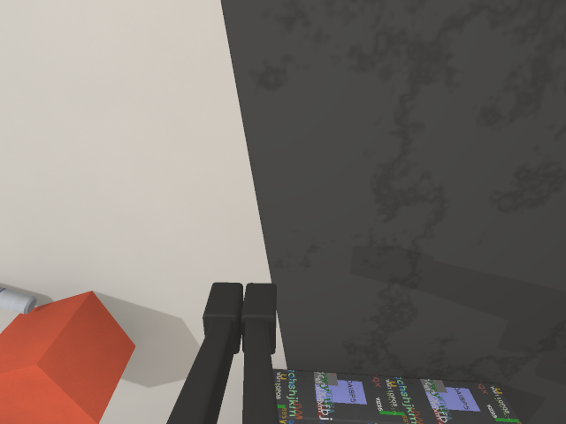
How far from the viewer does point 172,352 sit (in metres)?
0.185

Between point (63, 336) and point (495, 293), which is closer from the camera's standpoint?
point (63, 336)

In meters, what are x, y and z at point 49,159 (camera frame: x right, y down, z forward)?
(-0.094, -0.021, 0.132)

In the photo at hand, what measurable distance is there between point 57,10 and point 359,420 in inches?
8.56

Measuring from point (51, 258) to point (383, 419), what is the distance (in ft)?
0.604

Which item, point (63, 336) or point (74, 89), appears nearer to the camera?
point (74, 89)

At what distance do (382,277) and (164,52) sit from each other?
5.31 inches

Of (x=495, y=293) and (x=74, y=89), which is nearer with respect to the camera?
(x=74, y=89)

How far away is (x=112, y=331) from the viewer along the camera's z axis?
169 mm

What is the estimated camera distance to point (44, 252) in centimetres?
15.3

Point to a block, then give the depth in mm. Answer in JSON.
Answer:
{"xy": [61, 362], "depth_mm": 136}

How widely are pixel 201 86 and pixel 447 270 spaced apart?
0.455 feet

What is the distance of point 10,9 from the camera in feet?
0.355

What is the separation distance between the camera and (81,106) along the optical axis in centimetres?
12.2

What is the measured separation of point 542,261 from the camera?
0.157 metres

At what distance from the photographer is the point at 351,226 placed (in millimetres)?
147

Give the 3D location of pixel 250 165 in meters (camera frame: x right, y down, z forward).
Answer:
(-0.013, -0.019, 0.134)

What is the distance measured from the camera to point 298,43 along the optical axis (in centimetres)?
11.3
